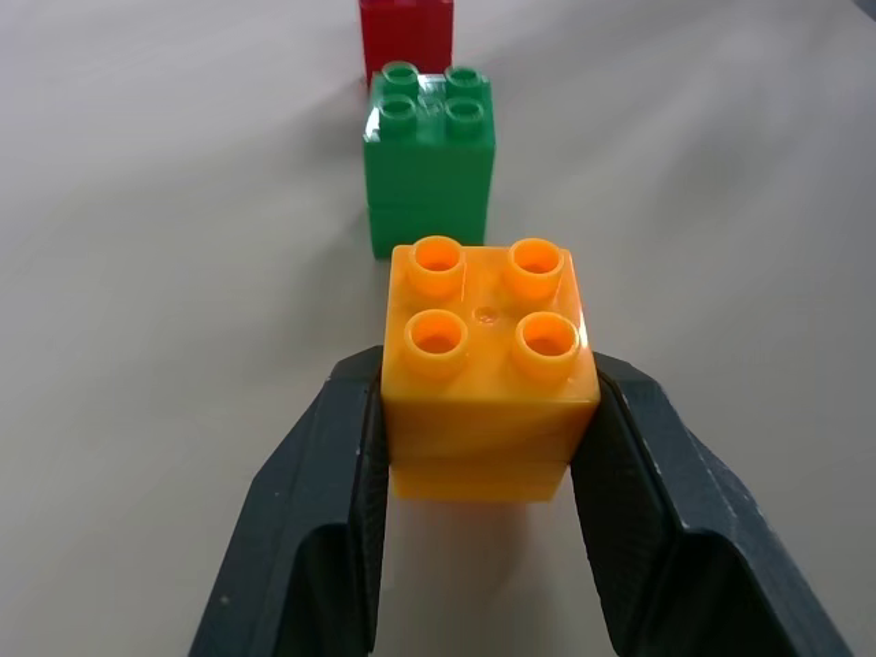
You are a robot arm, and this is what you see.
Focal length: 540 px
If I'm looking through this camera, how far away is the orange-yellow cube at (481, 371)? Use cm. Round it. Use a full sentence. In this image, the depth of the orange-yellow cube at (481, 371) is roughly 8 cm.
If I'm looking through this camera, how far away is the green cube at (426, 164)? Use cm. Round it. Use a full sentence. In this image, the depth of the green cube at (426, 164) is roughly 13 cm.
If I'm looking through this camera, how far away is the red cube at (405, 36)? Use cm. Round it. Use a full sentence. In this image, the depth of the red cube at (405, 36) is roughly 18 cm.
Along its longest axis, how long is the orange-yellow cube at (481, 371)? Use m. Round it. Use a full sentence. The estimated length of the orange-yellow cube at (481, 371) is 0.05 m.
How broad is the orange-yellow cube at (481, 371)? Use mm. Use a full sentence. The orange-yellow cube at (481, 371) is approximately 31 mm in width.
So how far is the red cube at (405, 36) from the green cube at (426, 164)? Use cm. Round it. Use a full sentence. The green cube at (426, 164) lies at a distance from the red cube at (405, 36) of about 8 cm.
